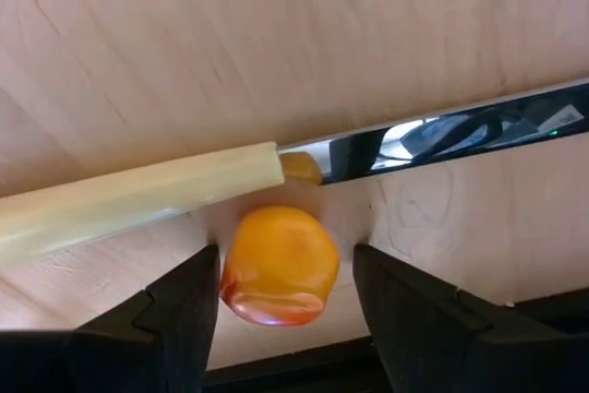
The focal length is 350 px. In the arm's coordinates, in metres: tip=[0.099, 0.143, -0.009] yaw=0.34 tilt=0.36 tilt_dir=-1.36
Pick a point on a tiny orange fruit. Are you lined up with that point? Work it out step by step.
Tiny orange fruit: pixel (278, 265)
Where the gripper would land: (286, 259)
Gap right in the image ~ -0.003 m
Gap up in the image ~ 0.016 m
Image right, in the arm's axes = (cos(yaw), sin(yaw)) = (cos(0.34), sin(0.34)) = (0.943, 0.333)
Image up, in the arm's axes = (-sin(yaw), cos(yaw)) = (-0.333, 0.943)
Move = gap right * image right + gap up * image up = -0.003 * (0.943, 0.333) + 0.016 * (-0.333, 0.943) = (-0.008, 0.014) m
Target = tip + move = (0.099, 0.143) + (-0.008, 0.014) = (0.091, 0.157) m
Distance to move = sqrt((-0.008)**2 + 0.014**2) = 0.016 m
Lined up (within 0.02 m)? 0.016 < 0.02, so yes
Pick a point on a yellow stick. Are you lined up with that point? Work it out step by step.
Yellow stick: pixel (88, 213)
Where the gripper would land: (286, 259)
Gap right in the image ~ -0.046 m
Gap up in the image ~ 0.031 m
Image right, in the arm's axes = (cos(yaw), sin(yaw)) = (cos(0.34), sin(0.34)) = (0.943, 0.333)
Image up, in the arm's axes = (-sin(yaw), cos(yaw)) = (-0.333, 0.943)
Move = gap right * image right + gap up * image up = -0.046 * (0.943, 0.333) + 0.031 * (-0.333, 0.943) = (-0.054, 0.014) m
Target = tip + move = (0.099, 0.143) + (-0.054, 0.014) = (0.045, 0.157) m
Distance to move = sqrt((-0.054)**2 + 0.014**2) = 0.056 m
Lined up (within 0.02 m)? 0.056 >= 0.02, so no
